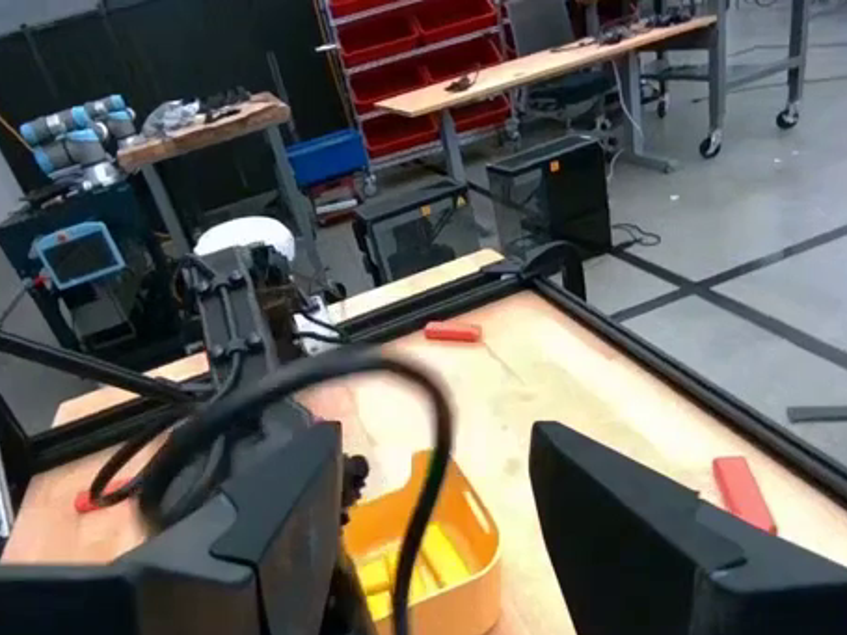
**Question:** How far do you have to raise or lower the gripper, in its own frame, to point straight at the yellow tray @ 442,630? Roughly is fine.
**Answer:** 27 cm down

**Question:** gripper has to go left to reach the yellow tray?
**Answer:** nope

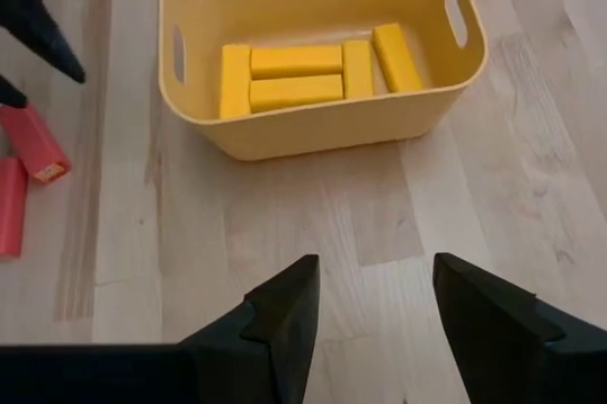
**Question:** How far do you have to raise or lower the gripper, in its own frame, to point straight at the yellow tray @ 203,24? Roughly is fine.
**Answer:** 9 cm up

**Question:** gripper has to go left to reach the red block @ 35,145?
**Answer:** yep

